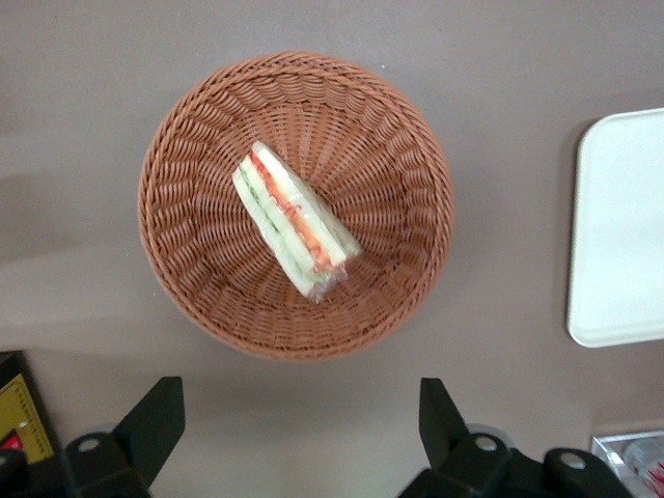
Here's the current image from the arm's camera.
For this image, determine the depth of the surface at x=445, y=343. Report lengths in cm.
Approx. 48.2 centimetres.
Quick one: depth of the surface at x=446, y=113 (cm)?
Approx. 40.0 centimetres.
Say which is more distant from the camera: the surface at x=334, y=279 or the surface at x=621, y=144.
The surface at x=621, y=144.
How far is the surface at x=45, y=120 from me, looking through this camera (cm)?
Approx. 39.0 centimetres.
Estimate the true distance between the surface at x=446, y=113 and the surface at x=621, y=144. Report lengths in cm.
Approx. 18.7 centimetres.
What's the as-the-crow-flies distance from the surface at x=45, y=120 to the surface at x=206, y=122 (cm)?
Approx. 16.8 centimetres.
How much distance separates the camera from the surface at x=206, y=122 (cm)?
Approx. 36.6 centimetres.
